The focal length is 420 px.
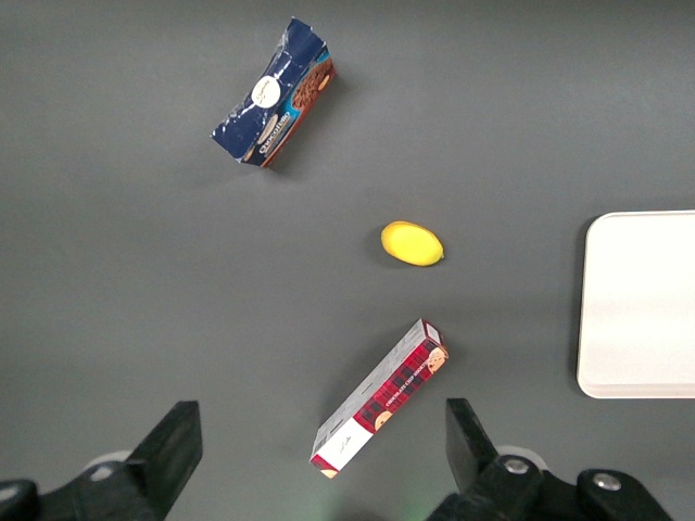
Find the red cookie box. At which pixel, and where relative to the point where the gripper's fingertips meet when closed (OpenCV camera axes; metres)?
(381,395), offset (0.051, 0.111, 0.367)

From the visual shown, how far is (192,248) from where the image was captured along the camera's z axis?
23.19 inches

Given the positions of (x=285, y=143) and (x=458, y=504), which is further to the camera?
(x=285, y=143)

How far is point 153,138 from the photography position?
561 mm

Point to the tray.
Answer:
(641, 304)

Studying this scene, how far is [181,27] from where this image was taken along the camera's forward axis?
53.3 cm

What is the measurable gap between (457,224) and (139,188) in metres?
0.438

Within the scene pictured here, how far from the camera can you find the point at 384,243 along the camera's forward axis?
1.828 feet

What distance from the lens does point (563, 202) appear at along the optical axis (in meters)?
0.563

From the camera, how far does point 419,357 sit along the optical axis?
0.524 metres

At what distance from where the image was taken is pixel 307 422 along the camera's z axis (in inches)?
25.02

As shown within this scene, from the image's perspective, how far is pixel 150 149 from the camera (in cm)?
56.4

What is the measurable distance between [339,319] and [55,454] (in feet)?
1.638

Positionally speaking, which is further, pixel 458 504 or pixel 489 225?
pixel 489 225

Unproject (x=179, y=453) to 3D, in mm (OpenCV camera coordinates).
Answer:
(-54, 59, 132)

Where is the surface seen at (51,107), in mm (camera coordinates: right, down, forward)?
(-398, -211, 558)

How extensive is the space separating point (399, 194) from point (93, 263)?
44.2 centimetres

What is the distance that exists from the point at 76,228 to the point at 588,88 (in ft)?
2.338
